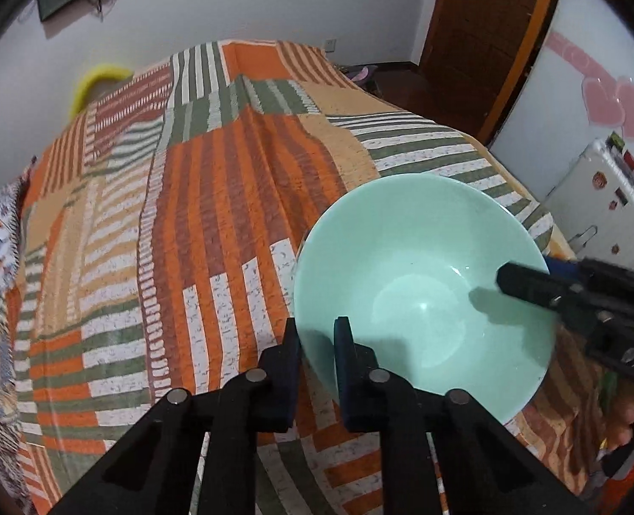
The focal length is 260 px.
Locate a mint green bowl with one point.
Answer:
(421,290)

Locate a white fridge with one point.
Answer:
[608, 197]

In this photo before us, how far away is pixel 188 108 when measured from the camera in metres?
0.295

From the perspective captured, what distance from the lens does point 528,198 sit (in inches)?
7.49

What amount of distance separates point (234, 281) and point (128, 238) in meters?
0.124

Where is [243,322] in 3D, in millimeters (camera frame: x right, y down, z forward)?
(-42, 37, 141)

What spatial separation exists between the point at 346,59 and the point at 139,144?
1.682 metres

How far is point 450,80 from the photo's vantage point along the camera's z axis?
4.649 ft

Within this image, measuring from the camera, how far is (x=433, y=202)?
0.148m

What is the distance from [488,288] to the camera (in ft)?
0.474

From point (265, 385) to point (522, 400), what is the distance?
0.123 meters

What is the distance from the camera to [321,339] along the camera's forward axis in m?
0.117

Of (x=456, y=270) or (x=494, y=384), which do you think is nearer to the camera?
(x=494, y=384)

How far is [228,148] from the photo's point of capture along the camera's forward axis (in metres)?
0.221

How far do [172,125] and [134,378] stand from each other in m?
0.302

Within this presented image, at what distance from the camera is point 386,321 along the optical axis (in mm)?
153

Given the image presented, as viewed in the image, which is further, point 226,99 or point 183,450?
point 226,99

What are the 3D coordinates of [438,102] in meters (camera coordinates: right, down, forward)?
(0.863, -1.104, 1.474)

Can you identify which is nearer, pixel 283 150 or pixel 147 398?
pixel 147 398
